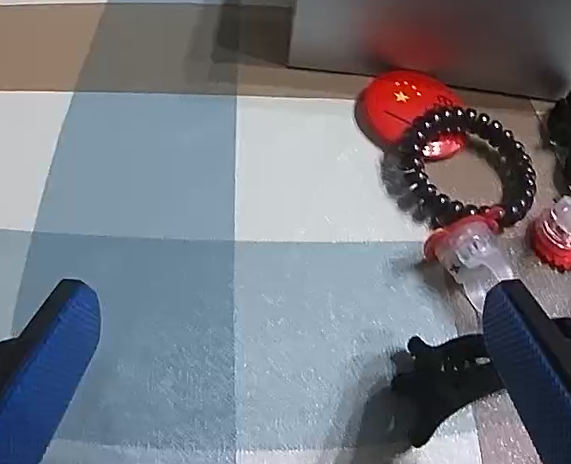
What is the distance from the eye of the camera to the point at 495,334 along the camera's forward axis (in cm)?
10.9

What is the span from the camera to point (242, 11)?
0.734 ft

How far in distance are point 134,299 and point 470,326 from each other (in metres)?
0.097

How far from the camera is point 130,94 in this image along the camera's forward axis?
188mm

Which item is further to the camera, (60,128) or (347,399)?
(60,128)

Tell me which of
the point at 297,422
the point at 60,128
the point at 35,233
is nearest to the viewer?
the point at 297,422

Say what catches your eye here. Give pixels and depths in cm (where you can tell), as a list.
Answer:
- red badge (401, 106): 18.8 cm
- grey open box (478, 24): 18.1 cm
- black bead bracelet (462, 166)

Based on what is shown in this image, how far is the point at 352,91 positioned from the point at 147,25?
0.094m

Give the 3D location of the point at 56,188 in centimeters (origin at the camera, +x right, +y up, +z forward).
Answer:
(-7.5, 1.2, 16.2)

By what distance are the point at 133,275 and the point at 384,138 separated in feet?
0.326

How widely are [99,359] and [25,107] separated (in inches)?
4.09

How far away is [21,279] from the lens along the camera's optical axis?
14.3 cm

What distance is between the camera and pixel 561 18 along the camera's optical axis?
0.174m

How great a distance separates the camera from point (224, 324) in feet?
0.474

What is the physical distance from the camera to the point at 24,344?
88 millimetres

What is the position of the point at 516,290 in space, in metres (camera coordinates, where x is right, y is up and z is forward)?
(0.049, -0.014, 0.106)

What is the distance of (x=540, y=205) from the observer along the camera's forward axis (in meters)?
0.177

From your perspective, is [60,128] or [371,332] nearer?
[371,332]
